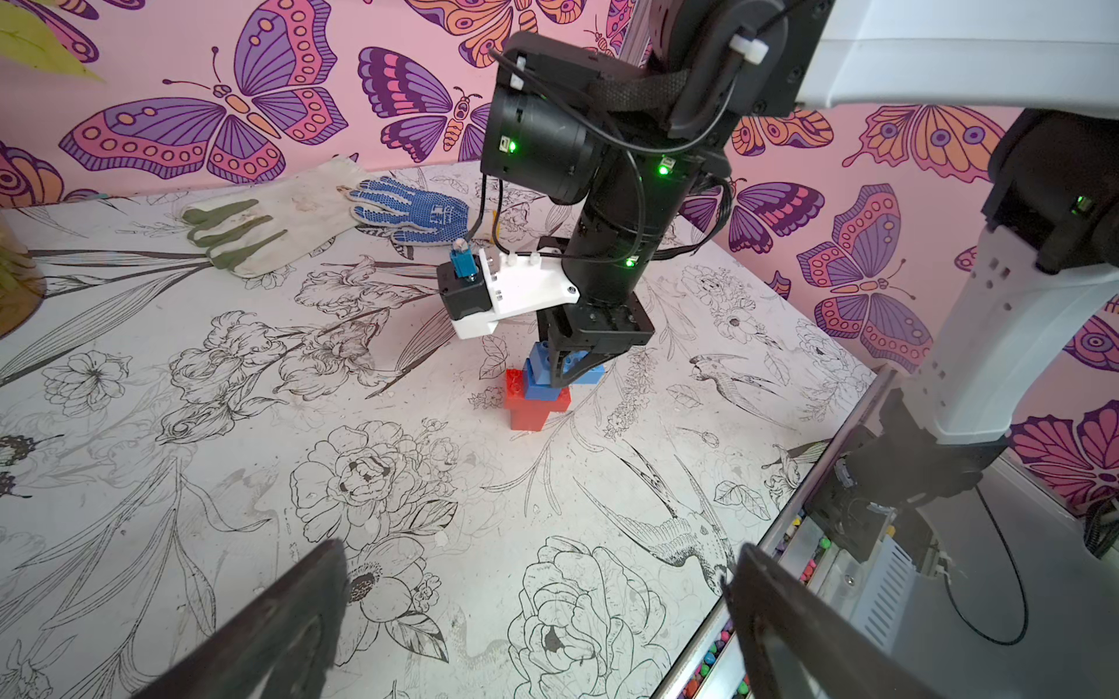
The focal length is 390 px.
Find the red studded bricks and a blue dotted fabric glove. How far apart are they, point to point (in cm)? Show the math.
Red studded bricks: pixel (532, 406), depth ≈ 38.2 cm
Blue dotted fabric glove: pixel (417, 211), depth ≈ 59.2 cm
Difference across the image ≈ 30.1 cm
Depth difference = 59.2 - 38.2 = 21.0 cm
Distance = √(difference across the image² + depth difference²) = √(30.1² + 21.0²) = 36.7 cm
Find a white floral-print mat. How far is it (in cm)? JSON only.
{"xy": [242, 484], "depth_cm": 31.6}
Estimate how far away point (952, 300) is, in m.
0.585
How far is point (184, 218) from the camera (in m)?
0.467
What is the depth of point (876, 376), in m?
0.638
